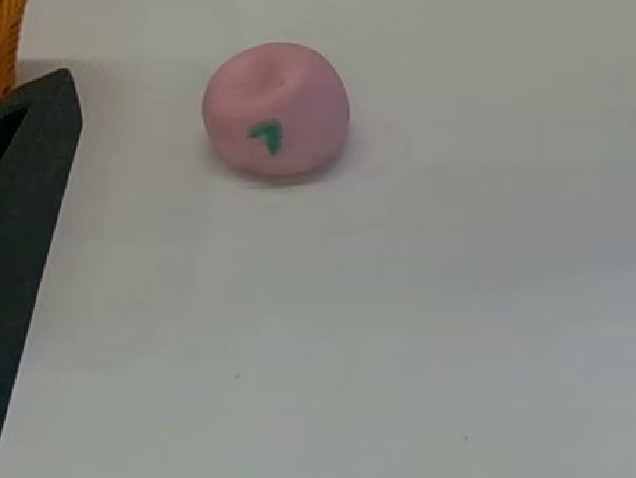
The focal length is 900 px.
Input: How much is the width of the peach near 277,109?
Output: Approximately 59 mm
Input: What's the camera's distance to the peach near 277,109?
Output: Approximately 350 mm
